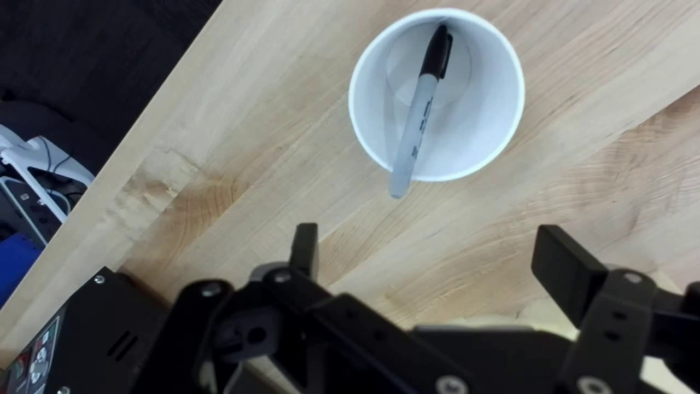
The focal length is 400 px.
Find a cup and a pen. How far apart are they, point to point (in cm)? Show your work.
Cup: at (479, 93), depth ~ 26.6 cm
Pen: at (433, 69), depth ~ 25.0 cm
Offset across the image ~ 3.5 cm
Depth offset = 26.6 - 25.0 = 1.6 cm
Total distance = sqrt(offset across the image**2 + depth offset**2) = sqrt(3.5**2 + 1.6**2) = 3.8 cm
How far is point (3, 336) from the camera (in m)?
0.53
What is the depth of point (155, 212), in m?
0.40
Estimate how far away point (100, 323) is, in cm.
38.5
